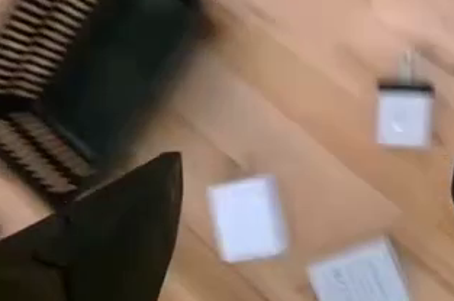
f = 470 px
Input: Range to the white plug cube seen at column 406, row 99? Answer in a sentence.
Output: The white plug cube seen at column 406, row 99 appears at a camera distance of 24 cm.
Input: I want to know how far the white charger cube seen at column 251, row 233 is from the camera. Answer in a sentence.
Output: From where the picture was taken, the white charger cube seen at column 251, row 233 is about 26 cm away.
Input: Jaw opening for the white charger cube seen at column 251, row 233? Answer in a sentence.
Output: The true width of the white charger cube seen at column 251, row 233 is 4 cm.
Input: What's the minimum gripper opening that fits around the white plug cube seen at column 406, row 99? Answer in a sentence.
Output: To fit around the white plug cube seen at column 406, row 99, the fingers should spread 3 cm.
